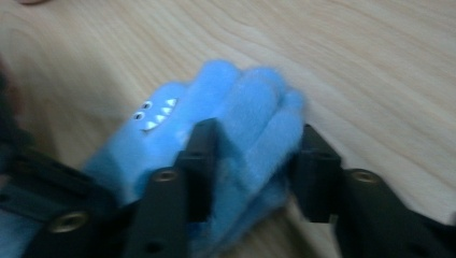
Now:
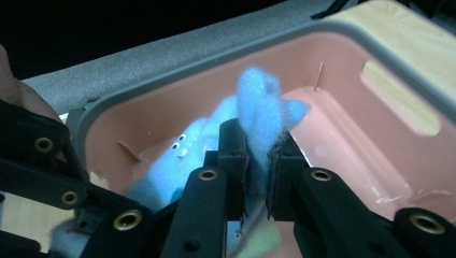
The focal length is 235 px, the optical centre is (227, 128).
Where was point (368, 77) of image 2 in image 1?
out of view
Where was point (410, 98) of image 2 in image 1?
out of view
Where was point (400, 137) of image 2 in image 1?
out of view
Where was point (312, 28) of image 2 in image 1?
out of view
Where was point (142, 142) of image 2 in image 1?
out of view
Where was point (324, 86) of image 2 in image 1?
out of view
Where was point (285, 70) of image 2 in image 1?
out of view
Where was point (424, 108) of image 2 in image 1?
out of view
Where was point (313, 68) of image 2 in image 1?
out of view
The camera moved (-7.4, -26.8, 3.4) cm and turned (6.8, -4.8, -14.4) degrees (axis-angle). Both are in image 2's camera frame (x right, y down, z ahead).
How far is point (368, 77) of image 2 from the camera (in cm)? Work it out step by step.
Match in image 1: out of view, so can't triangulate
Depth by eye ~ 22.3 cm
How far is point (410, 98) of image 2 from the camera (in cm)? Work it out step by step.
Match in image 1: out of view, so can't triangulate
Depth by eye ~ 18.8 cm
